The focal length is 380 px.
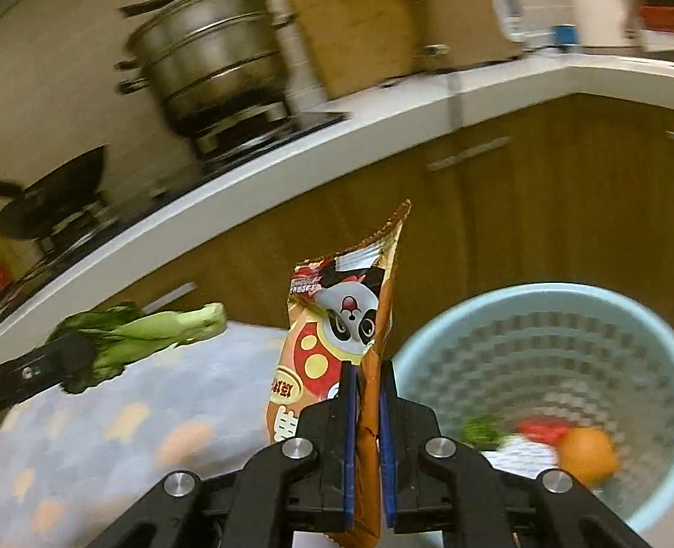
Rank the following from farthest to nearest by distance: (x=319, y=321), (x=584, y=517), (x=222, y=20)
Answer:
(x=222, y=20), (x=319, y=321), (x=584, y=517)

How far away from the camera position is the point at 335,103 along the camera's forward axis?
0.80 metres

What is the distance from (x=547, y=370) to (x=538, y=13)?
1043mm

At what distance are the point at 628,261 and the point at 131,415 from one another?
0.81 m

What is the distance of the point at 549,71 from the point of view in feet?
1.55

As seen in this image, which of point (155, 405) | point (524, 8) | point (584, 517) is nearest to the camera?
point (584, 517)

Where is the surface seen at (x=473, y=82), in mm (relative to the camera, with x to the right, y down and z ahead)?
(210, -306, 514)

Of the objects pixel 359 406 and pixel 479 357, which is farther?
pixel 479 357

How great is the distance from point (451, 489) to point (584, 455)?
358 mm

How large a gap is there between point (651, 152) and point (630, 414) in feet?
1.33

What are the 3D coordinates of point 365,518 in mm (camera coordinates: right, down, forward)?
(7, 71, 94)

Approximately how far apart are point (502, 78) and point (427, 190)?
0.727ft

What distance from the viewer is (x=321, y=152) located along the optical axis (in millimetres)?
447

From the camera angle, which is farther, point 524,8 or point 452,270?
point 524,8

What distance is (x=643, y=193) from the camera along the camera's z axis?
0.46 m

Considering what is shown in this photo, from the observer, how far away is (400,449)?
8.0 cm

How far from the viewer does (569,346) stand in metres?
0.34

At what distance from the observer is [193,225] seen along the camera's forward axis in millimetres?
438

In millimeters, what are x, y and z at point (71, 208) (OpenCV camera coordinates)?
(-519, -129, 592)

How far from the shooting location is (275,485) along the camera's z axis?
6.6cm

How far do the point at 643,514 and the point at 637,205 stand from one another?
0.55 m

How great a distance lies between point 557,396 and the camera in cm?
38.2

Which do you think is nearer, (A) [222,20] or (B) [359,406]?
(B) [359,406]
